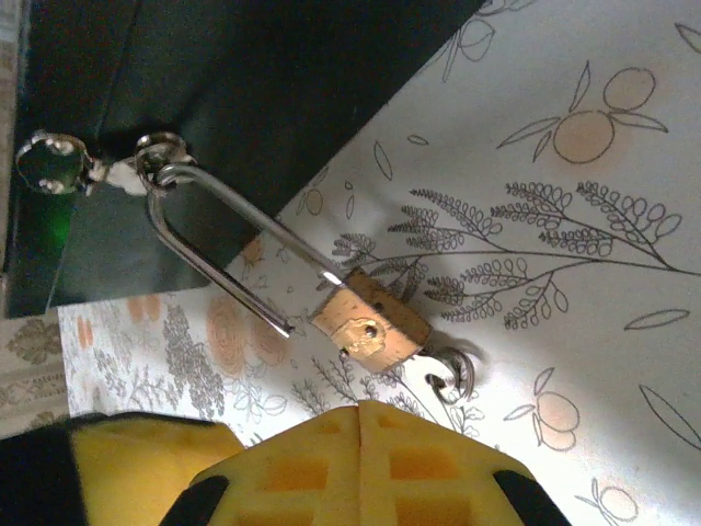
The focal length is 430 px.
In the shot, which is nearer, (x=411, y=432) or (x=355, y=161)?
(x=411, y=432)

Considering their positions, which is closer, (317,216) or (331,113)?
(331,113)

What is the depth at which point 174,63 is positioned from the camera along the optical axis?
0.09 meters

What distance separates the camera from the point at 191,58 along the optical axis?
8.8 cm

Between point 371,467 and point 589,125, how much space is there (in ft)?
0.25

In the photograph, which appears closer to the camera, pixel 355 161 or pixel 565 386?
pixel 565 386

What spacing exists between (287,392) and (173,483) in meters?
0.07

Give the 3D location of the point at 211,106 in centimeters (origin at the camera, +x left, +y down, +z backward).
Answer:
(3.4, -3.7, -10.1)

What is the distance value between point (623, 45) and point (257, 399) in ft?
0.60

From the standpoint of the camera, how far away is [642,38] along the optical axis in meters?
0.08

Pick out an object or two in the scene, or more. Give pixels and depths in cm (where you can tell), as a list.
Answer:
- padlock [367, 323]: 11.3 cm
- small silvery ring [449, 373]

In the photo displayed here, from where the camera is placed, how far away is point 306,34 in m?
0.09

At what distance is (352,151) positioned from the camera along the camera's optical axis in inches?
5.40

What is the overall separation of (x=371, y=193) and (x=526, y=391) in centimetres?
7.0

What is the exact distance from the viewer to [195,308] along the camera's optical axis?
0.24 m

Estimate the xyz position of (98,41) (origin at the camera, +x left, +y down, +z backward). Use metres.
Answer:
(0.046, -0.040, -0.075)

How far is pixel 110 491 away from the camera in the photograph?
0.11 m

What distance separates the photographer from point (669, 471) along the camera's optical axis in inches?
3.21
